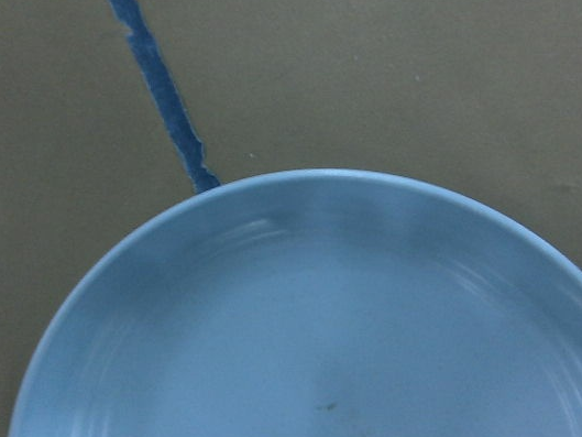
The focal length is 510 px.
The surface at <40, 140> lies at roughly 0.192 m from the camera.
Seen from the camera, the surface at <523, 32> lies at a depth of 0.167 m.
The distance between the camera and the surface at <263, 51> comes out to 0.180 m.
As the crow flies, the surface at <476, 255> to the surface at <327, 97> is 0.073 m.
